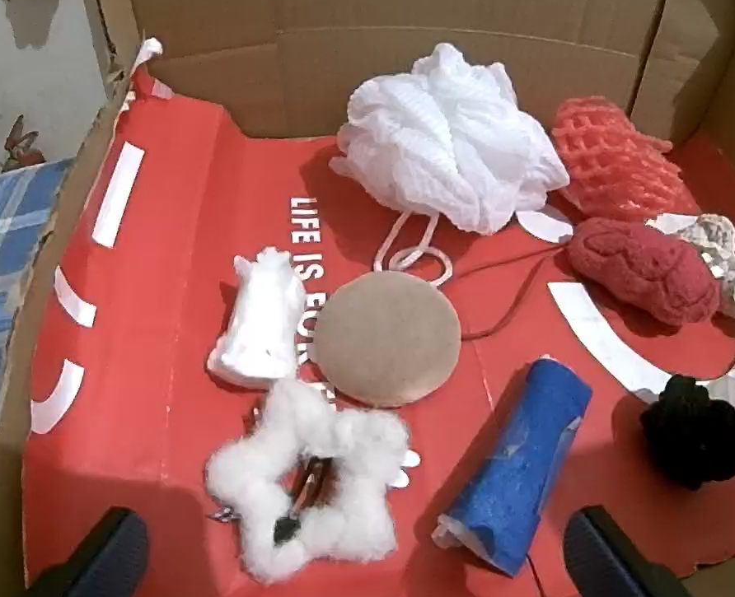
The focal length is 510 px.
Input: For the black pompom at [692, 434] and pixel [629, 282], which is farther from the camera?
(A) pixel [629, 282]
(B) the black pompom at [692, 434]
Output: (A)
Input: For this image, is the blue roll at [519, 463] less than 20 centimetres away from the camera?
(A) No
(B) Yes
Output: (B)
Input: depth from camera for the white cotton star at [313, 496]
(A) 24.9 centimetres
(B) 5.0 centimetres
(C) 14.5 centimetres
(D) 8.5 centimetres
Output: (C)
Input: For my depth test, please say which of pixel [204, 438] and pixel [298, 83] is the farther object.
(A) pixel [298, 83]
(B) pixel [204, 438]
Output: (A)
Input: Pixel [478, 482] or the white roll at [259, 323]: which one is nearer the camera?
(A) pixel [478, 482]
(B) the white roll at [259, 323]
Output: (A)
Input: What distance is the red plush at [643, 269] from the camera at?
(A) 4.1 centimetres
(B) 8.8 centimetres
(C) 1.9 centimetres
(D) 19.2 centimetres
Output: (D)
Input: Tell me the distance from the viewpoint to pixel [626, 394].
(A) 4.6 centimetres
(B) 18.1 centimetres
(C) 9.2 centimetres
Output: (B)
